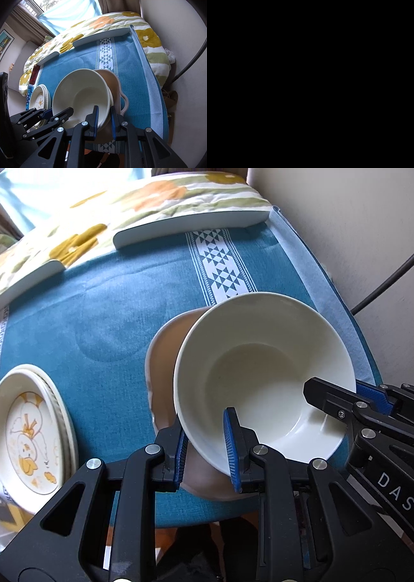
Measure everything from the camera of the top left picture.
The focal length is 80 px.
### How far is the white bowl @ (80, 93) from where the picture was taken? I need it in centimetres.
The white bowl @ (80, 93) sits about 16.6cm away.

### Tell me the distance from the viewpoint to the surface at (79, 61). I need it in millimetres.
The depth is 287mm.

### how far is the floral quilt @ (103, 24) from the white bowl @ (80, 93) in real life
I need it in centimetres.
I'd say 82.2cm.

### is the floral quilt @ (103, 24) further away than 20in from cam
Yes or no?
yes

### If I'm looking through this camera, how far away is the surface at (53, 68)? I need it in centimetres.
Roughly 33.9cm.

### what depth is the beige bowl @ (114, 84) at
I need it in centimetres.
Its depth is about 14.5cm.

